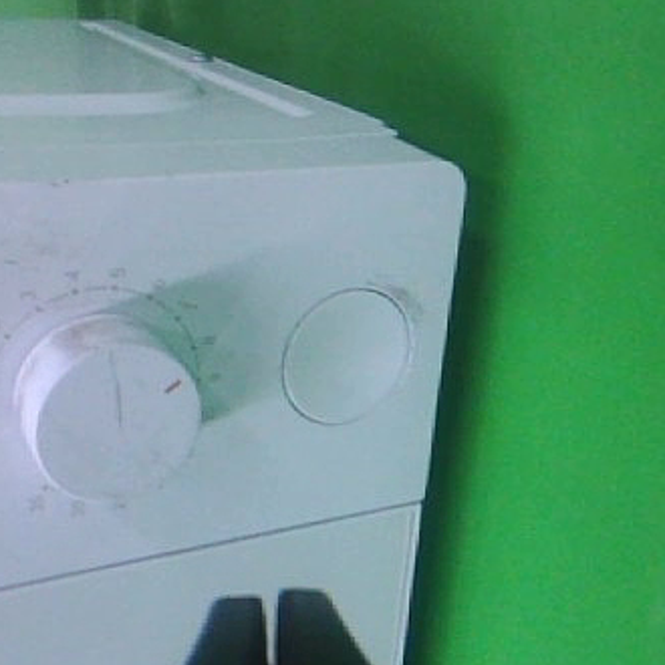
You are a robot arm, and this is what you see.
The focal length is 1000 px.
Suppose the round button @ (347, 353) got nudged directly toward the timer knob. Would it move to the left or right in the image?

left

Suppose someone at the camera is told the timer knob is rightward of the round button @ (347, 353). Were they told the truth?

no

